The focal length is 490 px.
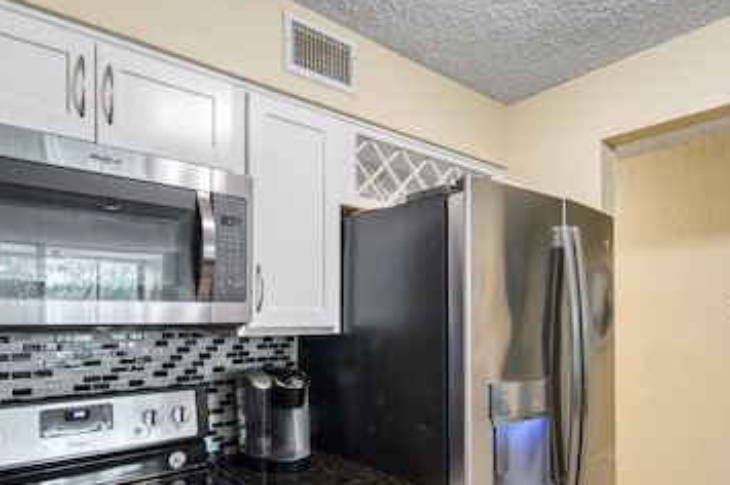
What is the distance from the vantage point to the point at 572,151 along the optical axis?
231 centimetres

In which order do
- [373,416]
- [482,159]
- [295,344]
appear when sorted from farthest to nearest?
[482,159]
[295,344]
[373,416]

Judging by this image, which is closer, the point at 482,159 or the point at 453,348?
the point at 453,348

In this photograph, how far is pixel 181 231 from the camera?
1.32 m

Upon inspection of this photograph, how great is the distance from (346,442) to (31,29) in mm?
1517

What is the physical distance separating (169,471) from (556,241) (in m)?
1.44

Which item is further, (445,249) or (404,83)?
(404,83)

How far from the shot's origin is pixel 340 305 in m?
1.77

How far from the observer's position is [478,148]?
2451 mm

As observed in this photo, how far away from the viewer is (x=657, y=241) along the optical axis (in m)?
3.29

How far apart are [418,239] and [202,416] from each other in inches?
36.8

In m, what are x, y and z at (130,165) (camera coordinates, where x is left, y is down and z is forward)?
(0.59, -0.18, 1.25)

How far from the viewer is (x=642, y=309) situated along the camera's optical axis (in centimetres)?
328

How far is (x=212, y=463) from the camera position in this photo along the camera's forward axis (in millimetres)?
1596

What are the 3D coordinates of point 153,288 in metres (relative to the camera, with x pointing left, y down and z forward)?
(0.56, 0.13, 1.25)

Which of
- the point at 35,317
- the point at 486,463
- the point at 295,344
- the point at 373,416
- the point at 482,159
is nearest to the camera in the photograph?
the point at 35,317

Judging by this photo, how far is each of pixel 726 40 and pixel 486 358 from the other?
150cm

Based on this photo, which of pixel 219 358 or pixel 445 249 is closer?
pixel 445 249

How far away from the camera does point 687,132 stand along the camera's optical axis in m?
3.01

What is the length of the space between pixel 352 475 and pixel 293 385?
355mm

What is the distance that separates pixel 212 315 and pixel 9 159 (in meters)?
0.58

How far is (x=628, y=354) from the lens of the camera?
3.28 metres

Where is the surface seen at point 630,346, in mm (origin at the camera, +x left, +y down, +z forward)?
(-1775, 727, 3283)
